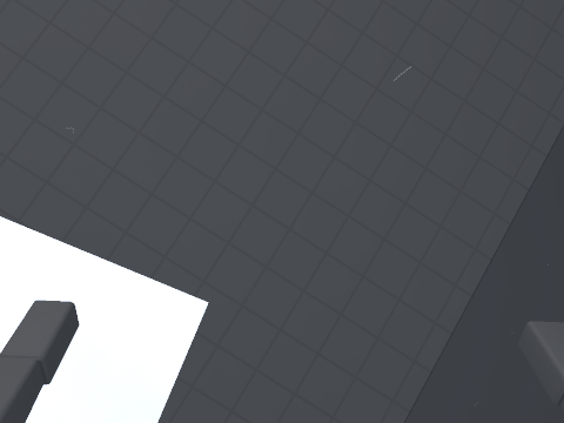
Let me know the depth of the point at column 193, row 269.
Roughly 30.4 cm.

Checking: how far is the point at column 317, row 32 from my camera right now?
Roughly 33.5 cm.

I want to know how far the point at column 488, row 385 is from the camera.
Roughly 108.8 cm.

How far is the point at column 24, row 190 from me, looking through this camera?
Roughly 29.3 cm.

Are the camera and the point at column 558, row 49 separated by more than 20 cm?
Yep.

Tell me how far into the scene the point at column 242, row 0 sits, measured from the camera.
Roughly 32.9 cm.

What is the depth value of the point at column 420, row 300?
Roughly 32.6 cm.

